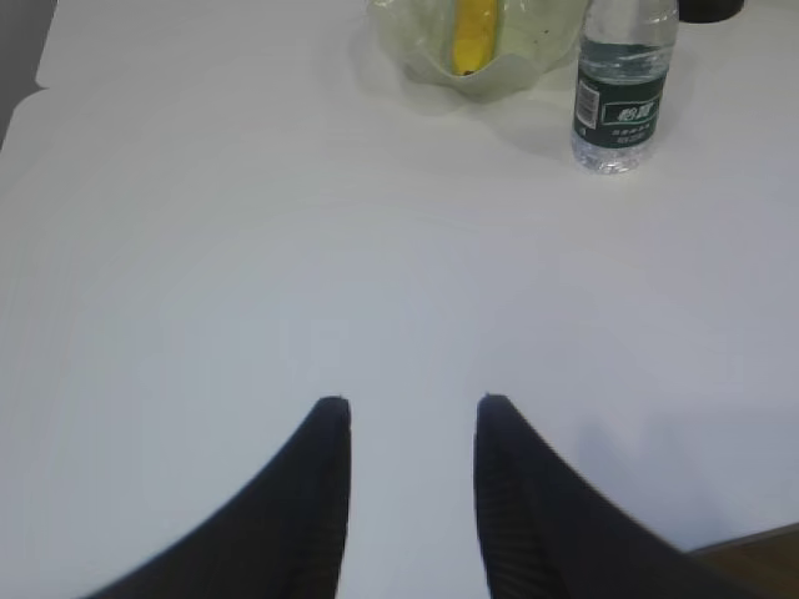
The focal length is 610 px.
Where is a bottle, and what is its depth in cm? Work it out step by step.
Pixel: (619, 89)
Edge pixels: (575, 80), (663, 89)
Size in pixels = √((663 - 575)² + (89 - 80)²) = 88 px
Real size ≈ 5.9 cm
Distance from the camera = focal length × real size / size in pixels = 610 × 5.9 / 88 = 40.9 cm
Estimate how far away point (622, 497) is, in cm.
32.8
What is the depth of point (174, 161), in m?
0.56
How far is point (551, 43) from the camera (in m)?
0.58
